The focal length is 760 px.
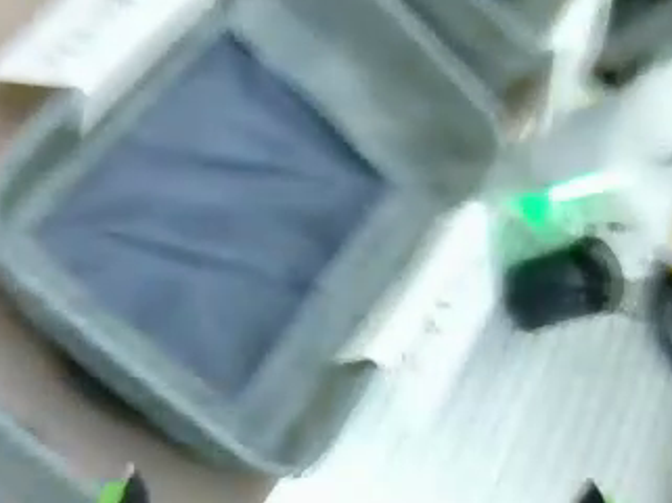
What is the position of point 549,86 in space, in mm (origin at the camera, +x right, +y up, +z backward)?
(162, 126, -553)

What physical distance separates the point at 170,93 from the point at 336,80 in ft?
0.389

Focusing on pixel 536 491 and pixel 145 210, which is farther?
pixel 536 491

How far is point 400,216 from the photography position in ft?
1.743

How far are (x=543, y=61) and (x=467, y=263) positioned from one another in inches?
6.99

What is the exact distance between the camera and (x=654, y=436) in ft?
2.747

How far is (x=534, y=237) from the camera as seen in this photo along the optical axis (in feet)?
2.663

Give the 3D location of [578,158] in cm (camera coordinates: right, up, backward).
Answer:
(25.6, 10.1, -77.3)

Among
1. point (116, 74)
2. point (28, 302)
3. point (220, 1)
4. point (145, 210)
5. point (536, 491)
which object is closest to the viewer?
point (28, 302)

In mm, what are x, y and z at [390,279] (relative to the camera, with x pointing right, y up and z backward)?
(35, -18, -490)

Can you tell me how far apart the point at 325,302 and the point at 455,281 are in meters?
0.087

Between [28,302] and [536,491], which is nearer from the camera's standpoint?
[28,302]

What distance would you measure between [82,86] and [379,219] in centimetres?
24.1

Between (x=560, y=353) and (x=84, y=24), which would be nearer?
(x=84, y=24)

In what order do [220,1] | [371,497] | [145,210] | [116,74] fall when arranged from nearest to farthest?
[116,74] < [145,210] < [220,1] < [371,497]

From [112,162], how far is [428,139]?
221 mm

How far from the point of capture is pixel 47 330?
36.2cm

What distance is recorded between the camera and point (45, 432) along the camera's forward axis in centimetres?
39.7

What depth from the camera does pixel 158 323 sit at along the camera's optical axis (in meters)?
0.437

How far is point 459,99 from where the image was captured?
49.5 cm

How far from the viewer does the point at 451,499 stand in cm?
67.9

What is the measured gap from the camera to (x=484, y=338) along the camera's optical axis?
0.750 metres

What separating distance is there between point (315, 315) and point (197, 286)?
79mm
